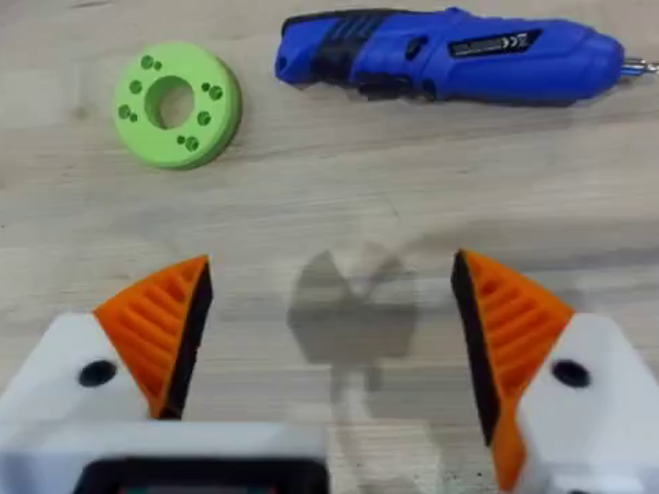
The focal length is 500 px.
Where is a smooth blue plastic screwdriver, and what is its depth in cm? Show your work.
Location: (448, 54)
Opposite edges: (279, 48), (644, 61)
Apparent span = sqrt((644 - 279)^2 + (61 - 48)^2) = 365 px
Real span ≈ 22.5 cm
Depth = focal length * real span / apparent span = 500 * 22.5 / 365 = 30.8 cm
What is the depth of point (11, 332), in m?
0.389
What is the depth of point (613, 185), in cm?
31.5
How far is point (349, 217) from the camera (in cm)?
34.4
